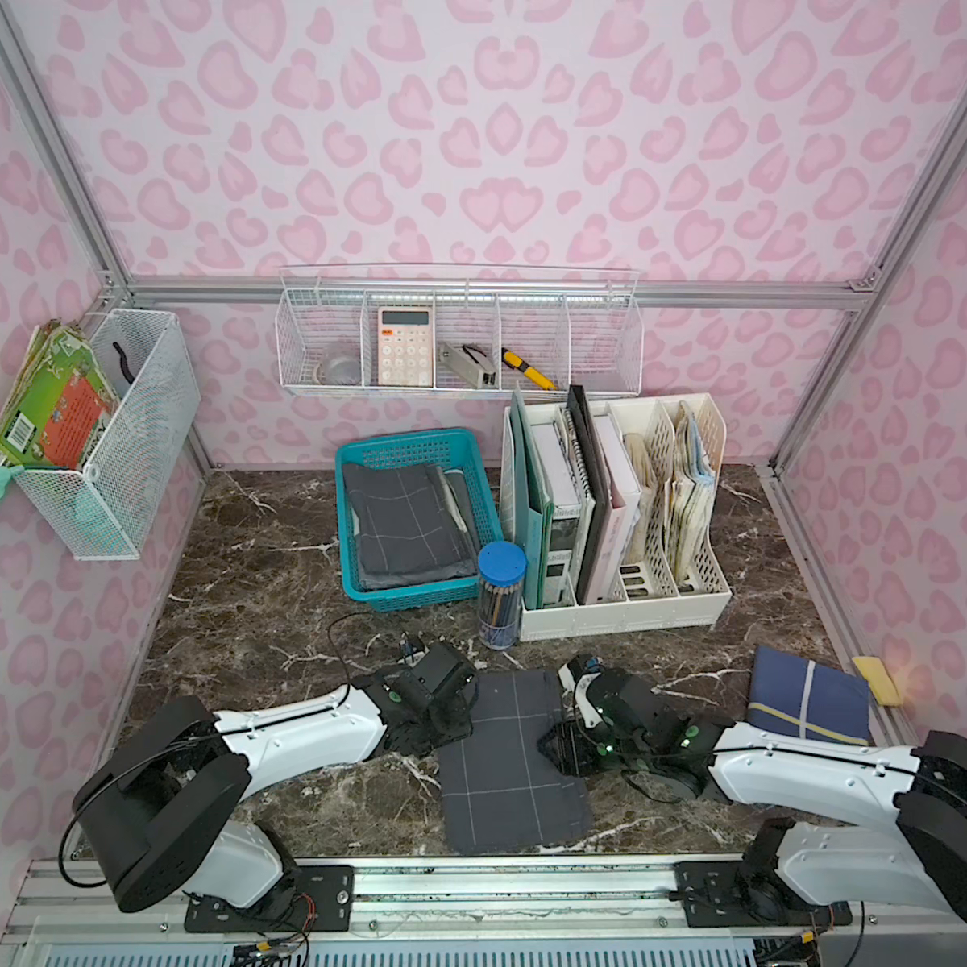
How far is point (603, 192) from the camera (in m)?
0.878
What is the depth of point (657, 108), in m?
0.801
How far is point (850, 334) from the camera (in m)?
1.015
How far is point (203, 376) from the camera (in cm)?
111.1
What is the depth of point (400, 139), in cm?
82.8
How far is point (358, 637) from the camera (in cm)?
99.0
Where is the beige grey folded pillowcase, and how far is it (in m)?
(455, 483), 1.156 m
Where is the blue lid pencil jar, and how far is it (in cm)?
(502, 566), 82.7 cm
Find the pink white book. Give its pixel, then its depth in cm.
(619, 474), 87.3 cm
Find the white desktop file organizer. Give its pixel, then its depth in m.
(617, 508), 0.762 m
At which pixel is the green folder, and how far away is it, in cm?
(537, 513), 75.0 cm
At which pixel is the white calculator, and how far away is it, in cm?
(405, 336), 96.4 cm
